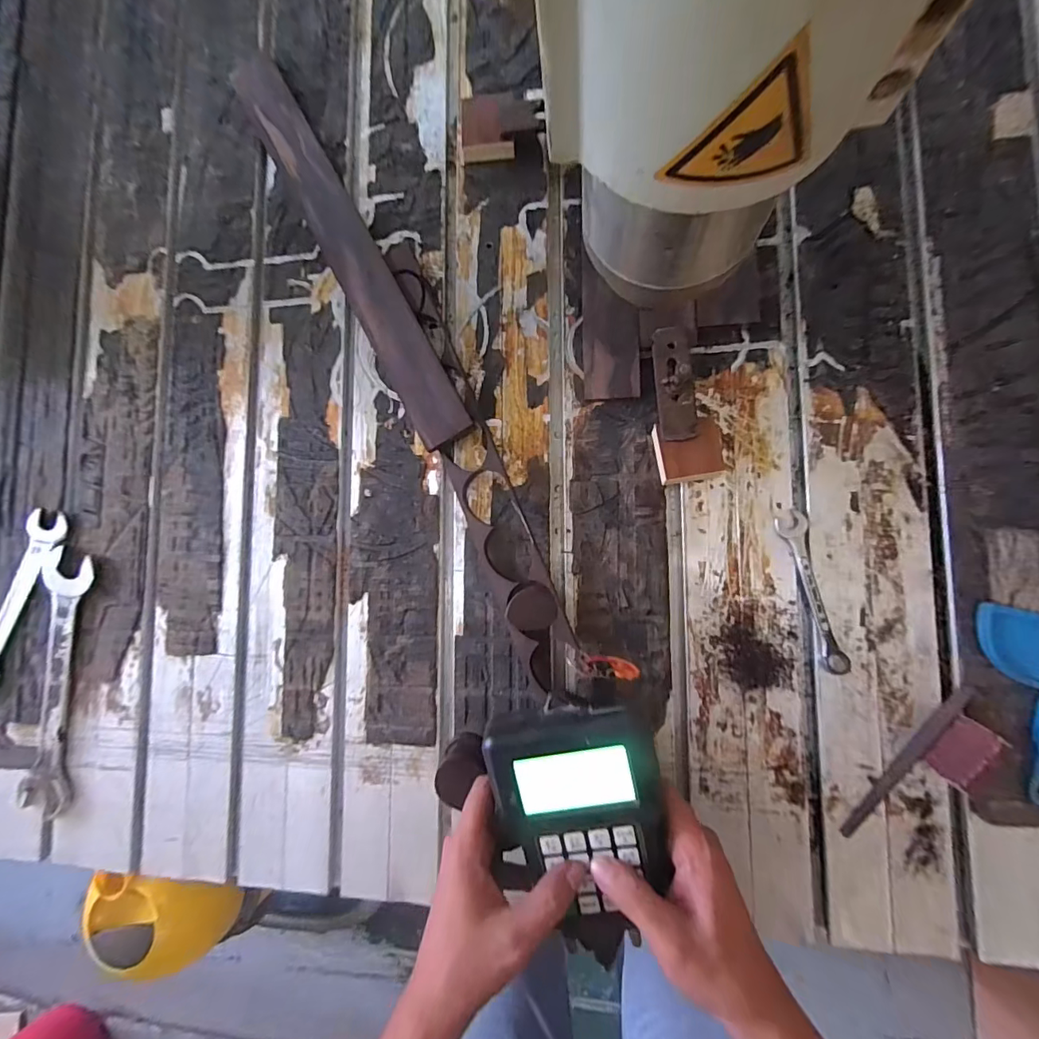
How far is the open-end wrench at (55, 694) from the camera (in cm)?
46.0
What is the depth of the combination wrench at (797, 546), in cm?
37.5
